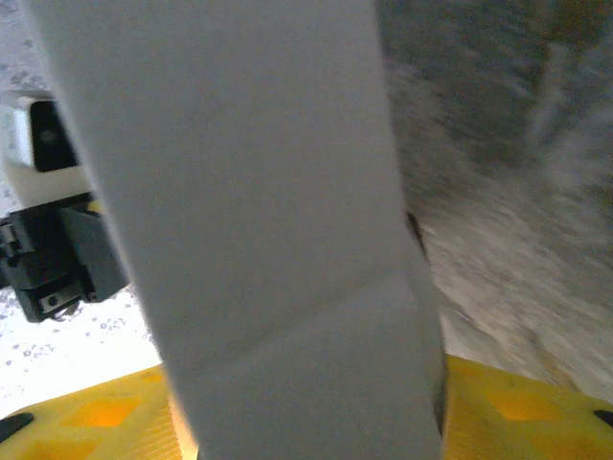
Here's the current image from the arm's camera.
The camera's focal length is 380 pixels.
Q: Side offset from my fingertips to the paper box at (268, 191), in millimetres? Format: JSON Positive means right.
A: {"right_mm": -7}
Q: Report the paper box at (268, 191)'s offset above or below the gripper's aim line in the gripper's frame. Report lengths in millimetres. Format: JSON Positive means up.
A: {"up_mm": 54}
